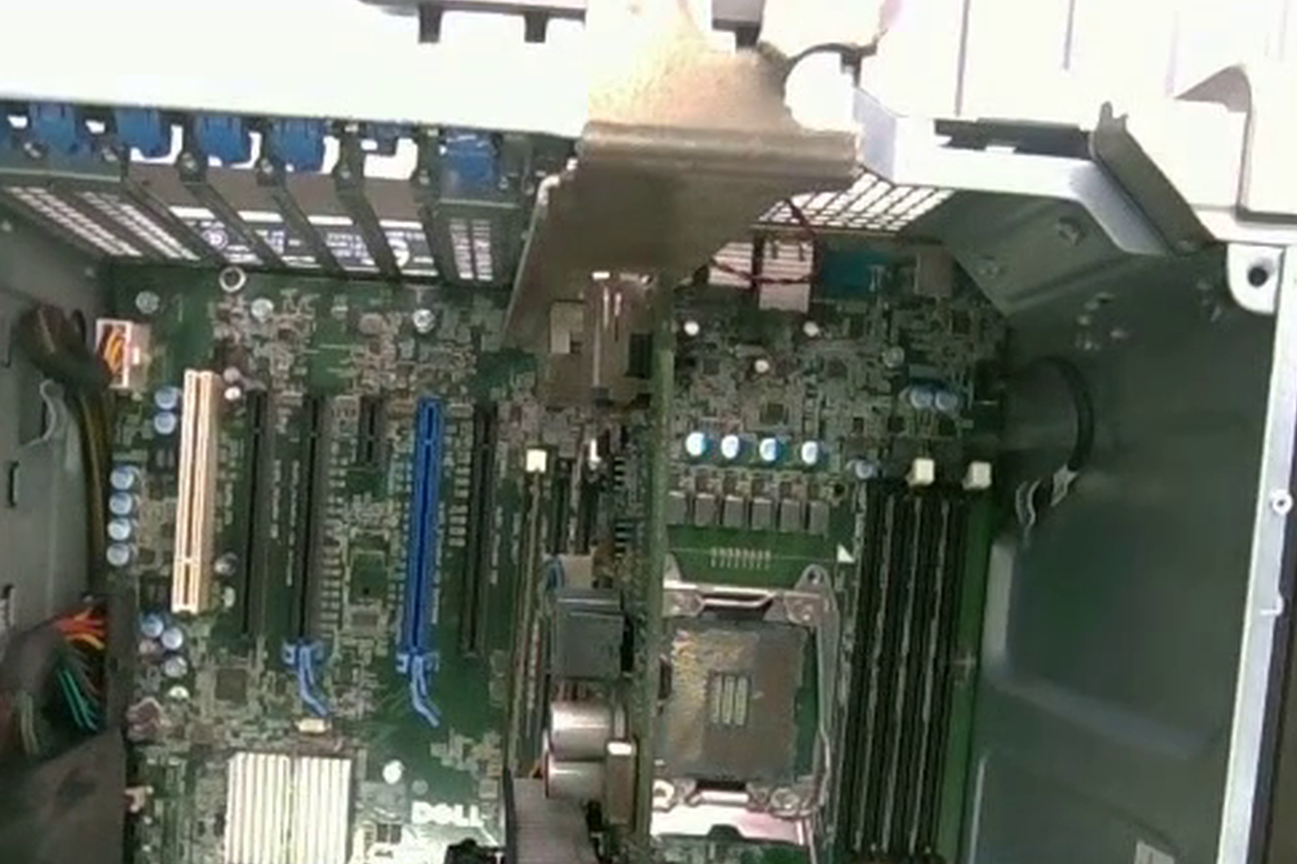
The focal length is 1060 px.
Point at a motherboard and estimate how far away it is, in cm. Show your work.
Location: (375, 533)
Endpoints: (141, 634), (980, 605)
Apparent size = √((980 − 141)² + (634 − 605)²) = 840 px
Actual size ≈ 30.4 cm
Distance = focal length × actual size / apparent size = 1060 × 30.4 / 840 = 38.4 cm
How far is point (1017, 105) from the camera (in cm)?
24.5
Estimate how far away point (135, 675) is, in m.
0.38
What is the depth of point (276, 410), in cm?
37.9
